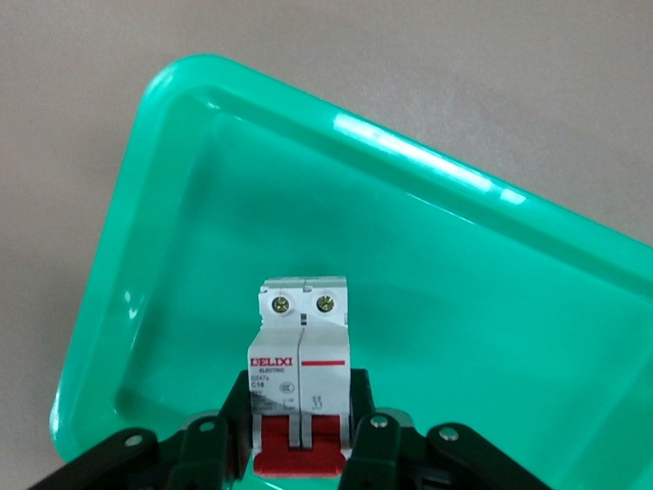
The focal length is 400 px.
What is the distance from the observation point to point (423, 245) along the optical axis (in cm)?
22.1

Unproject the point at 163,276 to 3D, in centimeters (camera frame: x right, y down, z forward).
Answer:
(-10.1, 1.8, 24.0)

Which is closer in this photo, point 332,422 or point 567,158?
point 332,422

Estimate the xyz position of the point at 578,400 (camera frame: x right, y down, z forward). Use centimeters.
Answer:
(14.8, 9.2, 23.2)

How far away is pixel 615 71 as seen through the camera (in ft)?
0.641

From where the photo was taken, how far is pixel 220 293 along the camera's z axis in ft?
0.784

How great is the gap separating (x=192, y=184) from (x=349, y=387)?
15.0cm

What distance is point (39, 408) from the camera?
10.73 inches

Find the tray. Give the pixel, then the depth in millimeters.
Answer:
[194,153], 220 millimeters

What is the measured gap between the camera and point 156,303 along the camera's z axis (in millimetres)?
245

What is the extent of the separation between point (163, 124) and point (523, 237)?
7.70 inches

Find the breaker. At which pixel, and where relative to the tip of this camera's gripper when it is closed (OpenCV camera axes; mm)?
[302,347], offset (2, -24, -25)

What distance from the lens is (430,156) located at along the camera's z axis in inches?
7.25

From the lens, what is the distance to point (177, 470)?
0.090 metres

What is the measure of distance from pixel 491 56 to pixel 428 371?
0.582 feet

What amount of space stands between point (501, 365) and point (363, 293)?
3.64 inches

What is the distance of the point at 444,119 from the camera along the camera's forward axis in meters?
0.208

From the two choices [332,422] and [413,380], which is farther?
[413,380]

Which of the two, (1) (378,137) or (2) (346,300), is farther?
(1) (378,137)
